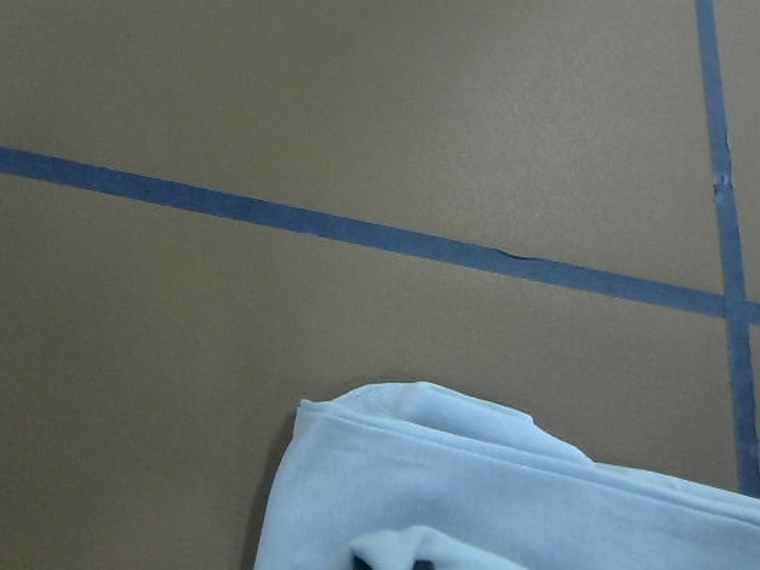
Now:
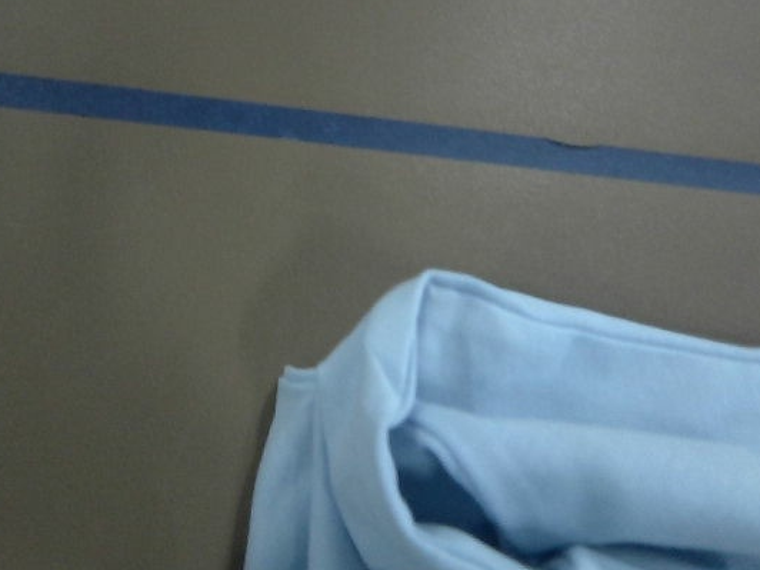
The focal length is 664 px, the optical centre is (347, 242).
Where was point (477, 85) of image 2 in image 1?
[450, 204]
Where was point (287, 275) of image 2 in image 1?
[302, 334]
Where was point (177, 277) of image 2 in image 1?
[223, 330]
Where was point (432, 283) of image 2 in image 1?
moved
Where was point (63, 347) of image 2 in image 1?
[137, 374]
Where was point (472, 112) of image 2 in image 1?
[444, 224]
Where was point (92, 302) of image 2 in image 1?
[160, 342]
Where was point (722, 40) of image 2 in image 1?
[633, 185]
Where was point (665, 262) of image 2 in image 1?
[576, 347]
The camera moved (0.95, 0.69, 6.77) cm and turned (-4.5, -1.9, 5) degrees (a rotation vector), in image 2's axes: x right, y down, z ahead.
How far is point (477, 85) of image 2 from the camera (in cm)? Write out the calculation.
In image 1: (450, 204)
Lens distortion: small
With the camera's turn undone = (450, 204) rotated by (4.5, 1.9, -5) degrees = (468, 141)
Disparity in y = 141 − 85 = 56 px
Pixels from centre = 141 − 242 = -101 px
Depth = (focal length × move down − pixels from centre × move ahead) ÷ disparity = (664 × 0.69 − (-101) × 6.77) ÷ 56 = (458.16 − (-683.77)) ÷ 56 = 1141.93 ÷ 56 = 20.4 cm
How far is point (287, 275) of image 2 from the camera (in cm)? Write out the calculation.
In image 1: (302, 334)
Lens distortion: small
With the camera's turn undone = (302, 334) rotated by (4.5, 1.9, -5) degrees = (330, 284)
Disparity in x = 330 − 287 = 43 px
Pixels from centre = 330 − 347 = -17 px
Depth = (focal length × move right − pixels from centre × move ahead) ÷ disparity = (664 × 0.95 − (-17) × 6.77) ÷ 43 = (630.8 − (-115.09)) ÷ 43 = 745.89 ÷ 43 = 17.3 cm
